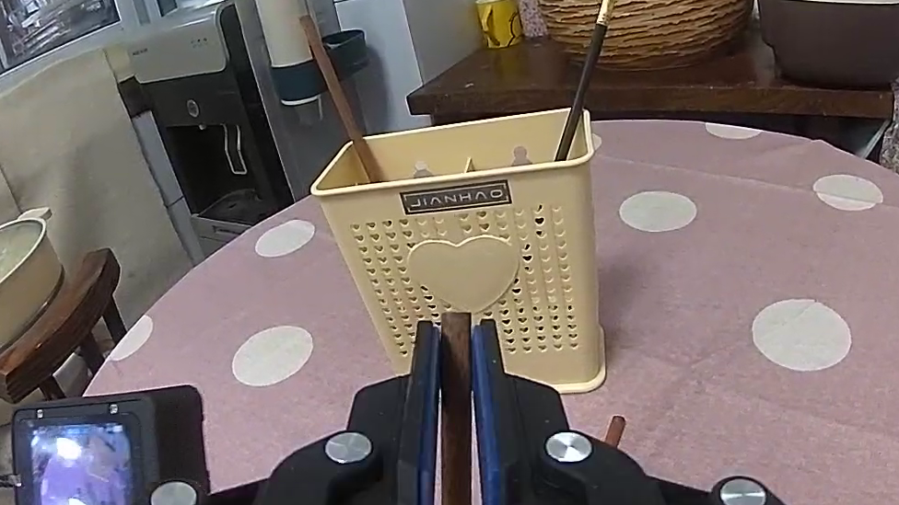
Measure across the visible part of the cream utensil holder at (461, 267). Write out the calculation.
Physical span ≈ 13.1 cm
Edges: (346, 264), (593, 249)
Apparent span = √((593 - 346)² + (264 - 249)²) = 247 px
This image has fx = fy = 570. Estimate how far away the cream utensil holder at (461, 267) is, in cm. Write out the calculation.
Depth = focal length · physical span / apparent span = 570 · 13.1 / 247 = 30.2 cm
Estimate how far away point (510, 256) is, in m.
0.281
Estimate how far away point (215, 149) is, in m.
1.052
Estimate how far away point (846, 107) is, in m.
0.624
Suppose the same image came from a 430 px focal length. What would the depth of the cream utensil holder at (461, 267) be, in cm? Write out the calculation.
Depth = focal length · physical span / apparent span = 430 · 13.1 / 247 = 22.8 cm
